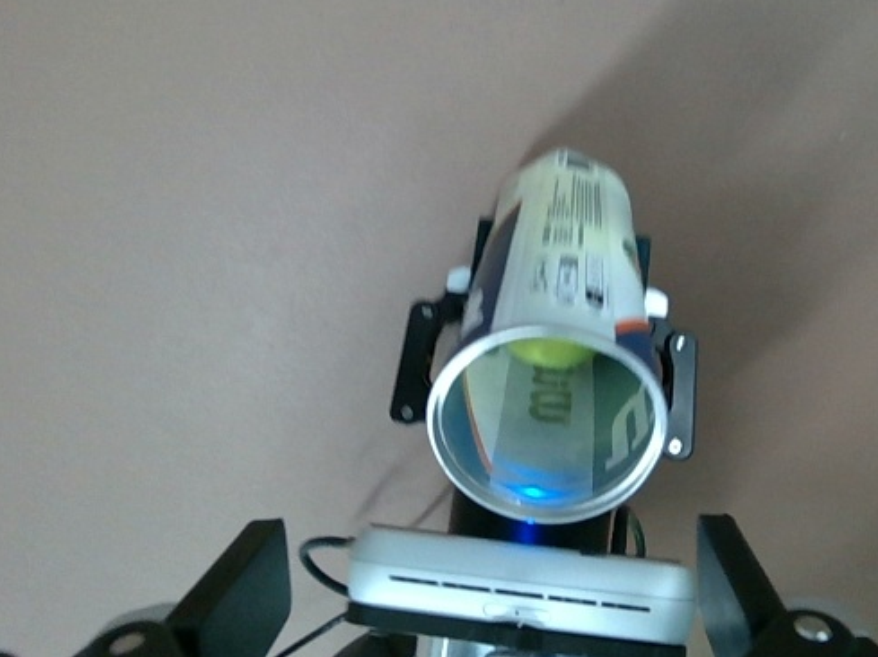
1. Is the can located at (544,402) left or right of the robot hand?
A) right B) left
A)
